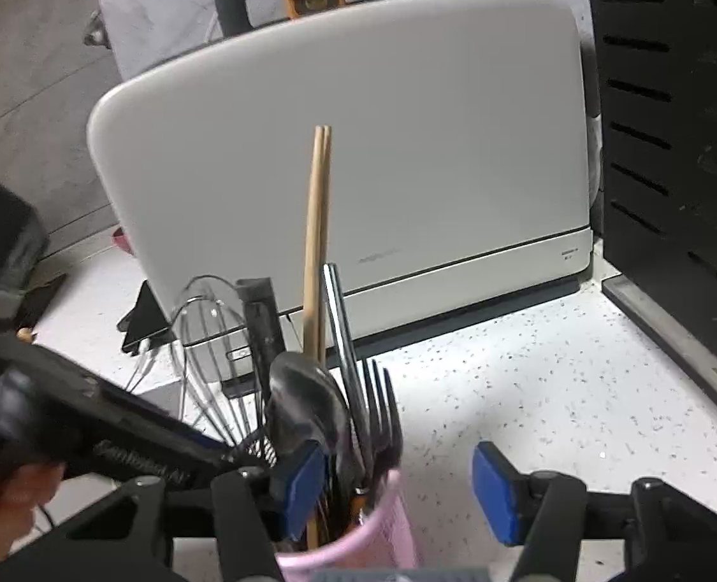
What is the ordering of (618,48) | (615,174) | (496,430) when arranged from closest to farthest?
(618,48)
(615,174)
(496,430)

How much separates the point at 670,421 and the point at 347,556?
0.244m

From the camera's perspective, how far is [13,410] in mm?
123

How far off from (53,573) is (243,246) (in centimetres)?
30.9

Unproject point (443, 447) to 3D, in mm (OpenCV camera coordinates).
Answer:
(57, 106, 307)

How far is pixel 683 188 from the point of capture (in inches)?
8.39

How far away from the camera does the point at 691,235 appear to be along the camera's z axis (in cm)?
21.8

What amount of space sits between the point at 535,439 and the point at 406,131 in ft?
0.755

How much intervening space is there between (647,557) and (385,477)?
140 mm

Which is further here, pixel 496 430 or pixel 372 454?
pixel 496 430

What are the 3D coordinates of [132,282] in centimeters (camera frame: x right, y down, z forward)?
(-36.9, -2.1, 72.2)

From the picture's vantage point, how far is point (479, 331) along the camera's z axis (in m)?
0.404

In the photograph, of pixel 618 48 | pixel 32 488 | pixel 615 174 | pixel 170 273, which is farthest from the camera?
pixel 170 273

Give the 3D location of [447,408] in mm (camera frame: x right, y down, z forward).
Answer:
(65, 86, 339)

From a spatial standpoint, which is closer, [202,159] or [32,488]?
[32,488]

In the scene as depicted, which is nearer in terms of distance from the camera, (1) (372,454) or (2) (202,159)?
(1) (372,454)

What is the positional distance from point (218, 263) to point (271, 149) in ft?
0.309

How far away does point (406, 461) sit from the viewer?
306 millimetres

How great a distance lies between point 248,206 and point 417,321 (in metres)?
0.178

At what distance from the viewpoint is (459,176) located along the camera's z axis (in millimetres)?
349

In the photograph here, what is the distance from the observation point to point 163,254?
33.8cm

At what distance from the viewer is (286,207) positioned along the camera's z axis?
34.0 cm

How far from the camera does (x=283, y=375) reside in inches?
7.21
